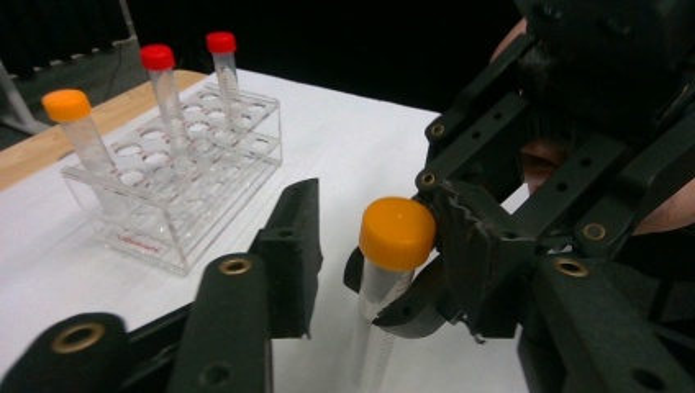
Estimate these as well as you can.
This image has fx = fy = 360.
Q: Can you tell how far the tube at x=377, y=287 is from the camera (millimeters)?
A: About 110 mm.
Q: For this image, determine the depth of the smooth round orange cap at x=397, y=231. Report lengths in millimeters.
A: About 99 mm.
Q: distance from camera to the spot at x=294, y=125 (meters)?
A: About 0.433 m.
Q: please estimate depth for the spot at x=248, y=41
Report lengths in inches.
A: About 47.3 in.
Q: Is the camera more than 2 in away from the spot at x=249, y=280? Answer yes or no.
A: Yes.
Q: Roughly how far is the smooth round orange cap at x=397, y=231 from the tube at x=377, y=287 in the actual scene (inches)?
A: About 0.9 in.
